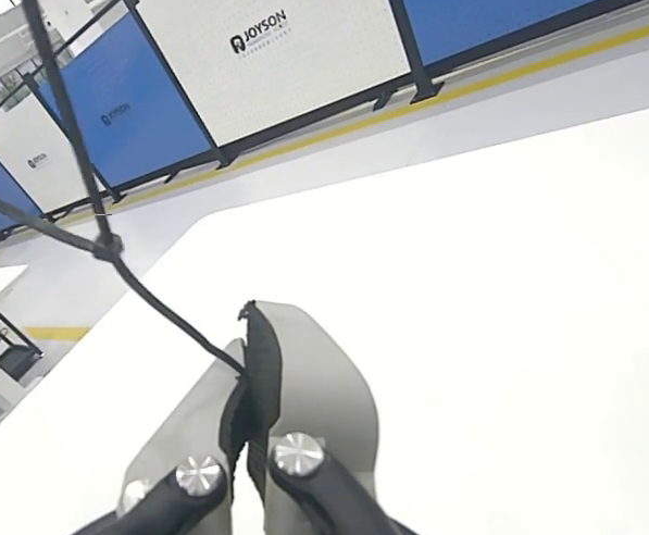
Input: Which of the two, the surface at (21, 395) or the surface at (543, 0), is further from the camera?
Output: surface at (543, 0)
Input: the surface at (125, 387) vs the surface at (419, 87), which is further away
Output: surface at (419, 87)
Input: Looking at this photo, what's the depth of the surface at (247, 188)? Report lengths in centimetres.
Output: 262
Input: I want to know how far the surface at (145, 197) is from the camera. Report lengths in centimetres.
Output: 343
